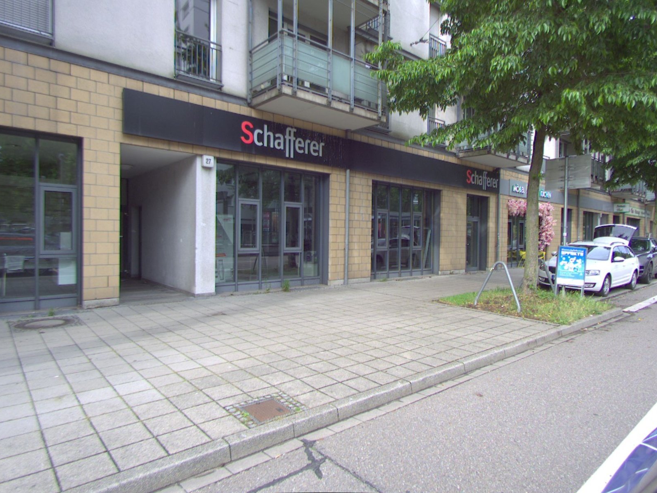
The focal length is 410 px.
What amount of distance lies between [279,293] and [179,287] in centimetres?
233

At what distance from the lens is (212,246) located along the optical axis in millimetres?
10537

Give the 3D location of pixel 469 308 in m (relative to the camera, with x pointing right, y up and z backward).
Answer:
(2.85, -1.19, -8.24)

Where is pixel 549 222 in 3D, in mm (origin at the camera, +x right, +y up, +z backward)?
(11161, 1155, -20699)

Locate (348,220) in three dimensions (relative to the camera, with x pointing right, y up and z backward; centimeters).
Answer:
(55, 70, -1135)

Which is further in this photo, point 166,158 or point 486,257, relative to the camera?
point 486,257

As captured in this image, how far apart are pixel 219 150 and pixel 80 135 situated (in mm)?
2649

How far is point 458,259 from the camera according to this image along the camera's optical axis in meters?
15.2

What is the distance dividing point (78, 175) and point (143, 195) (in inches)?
159

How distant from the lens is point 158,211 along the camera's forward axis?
414 inches

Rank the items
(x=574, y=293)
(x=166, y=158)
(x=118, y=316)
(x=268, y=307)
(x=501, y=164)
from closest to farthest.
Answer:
(x=118, y=316)
(x=268, y=307)
(x=166, y=158)
(x=574, y=293)
(x=501, y=164)

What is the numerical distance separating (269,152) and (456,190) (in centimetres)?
823

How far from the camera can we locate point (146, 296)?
28.5 feet

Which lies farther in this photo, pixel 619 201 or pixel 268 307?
pixel 619 201

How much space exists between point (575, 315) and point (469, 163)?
361 inches

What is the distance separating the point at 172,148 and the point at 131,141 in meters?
0.77

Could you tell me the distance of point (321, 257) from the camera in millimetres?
11411

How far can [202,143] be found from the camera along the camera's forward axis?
8.51 m

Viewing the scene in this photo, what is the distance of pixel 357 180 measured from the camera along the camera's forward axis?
38.4ft

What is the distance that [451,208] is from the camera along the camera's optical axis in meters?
14.9

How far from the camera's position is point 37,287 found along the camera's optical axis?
281 inches

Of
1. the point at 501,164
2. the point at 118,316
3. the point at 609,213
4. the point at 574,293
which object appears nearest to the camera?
the point at 118,316

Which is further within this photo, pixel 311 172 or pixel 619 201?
pixel 619 201
